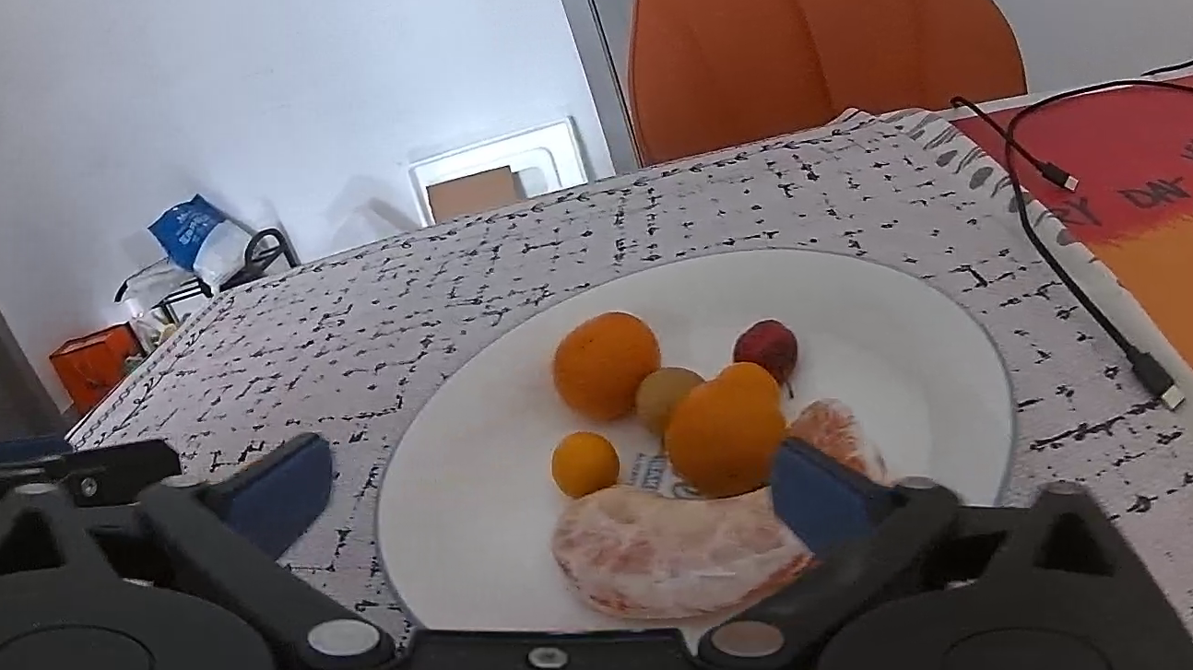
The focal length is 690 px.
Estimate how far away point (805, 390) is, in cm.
23.9
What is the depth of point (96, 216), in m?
2.031
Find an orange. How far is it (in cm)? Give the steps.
Pixel: (612, 351)
Edge pixels: (574, 410), (633, 316)
Apparent span = sqrt((633 - 574)**2 + (410 - 316)**2) = 111 px
True span ~ 4.2 cm
Distance = focal length * true span / apparent span = 690 * 4.2 / 111 = 26.1 cm
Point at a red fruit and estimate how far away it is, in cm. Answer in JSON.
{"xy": [766, 343], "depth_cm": 24.3}
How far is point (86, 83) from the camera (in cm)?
181.6
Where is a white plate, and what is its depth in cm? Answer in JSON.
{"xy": [469, 497], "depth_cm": 23.1}
